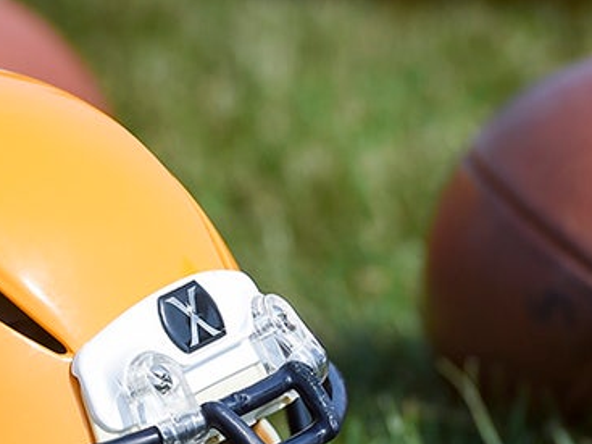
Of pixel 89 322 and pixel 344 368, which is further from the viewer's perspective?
pixel 344 368

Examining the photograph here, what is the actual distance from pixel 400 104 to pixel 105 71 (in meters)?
0.66

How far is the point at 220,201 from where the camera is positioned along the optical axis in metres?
3.91

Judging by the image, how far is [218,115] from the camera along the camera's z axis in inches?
169

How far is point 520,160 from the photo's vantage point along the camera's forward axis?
3.01 meters

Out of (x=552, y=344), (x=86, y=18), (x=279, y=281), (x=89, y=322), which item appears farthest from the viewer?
(x=86, y=18)

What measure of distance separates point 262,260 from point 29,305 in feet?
6.00

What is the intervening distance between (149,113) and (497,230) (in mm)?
1435

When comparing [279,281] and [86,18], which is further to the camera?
[86,18]

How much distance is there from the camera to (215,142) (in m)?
4.17

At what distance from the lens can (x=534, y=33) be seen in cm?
488

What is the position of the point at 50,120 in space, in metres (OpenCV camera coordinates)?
(-0.24, -0.10, 2.01)

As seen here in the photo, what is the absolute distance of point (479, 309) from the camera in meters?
2.98

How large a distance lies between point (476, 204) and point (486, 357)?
0.23 meters

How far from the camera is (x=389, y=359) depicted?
3337mm

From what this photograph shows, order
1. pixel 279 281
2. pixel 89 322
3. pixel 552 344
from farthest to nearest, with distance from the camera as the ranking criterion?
pixel 279 281 → pixel 552 344 → pixel 89 322

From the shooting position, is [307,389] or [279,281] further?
[279,281]

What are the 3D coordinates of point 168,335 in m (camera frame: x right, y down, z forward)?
(-0.12, 0.10, 1.87)

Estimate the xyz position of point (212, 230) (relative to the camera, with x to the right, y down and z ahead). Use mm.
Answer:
(-85, 8, 2041)

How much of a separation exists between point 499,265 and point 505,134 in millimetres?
228

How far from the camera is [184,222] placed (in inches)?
78.2

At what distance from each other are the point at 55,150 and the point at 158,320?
0.70 ft

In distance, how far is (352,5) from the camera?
5004mm
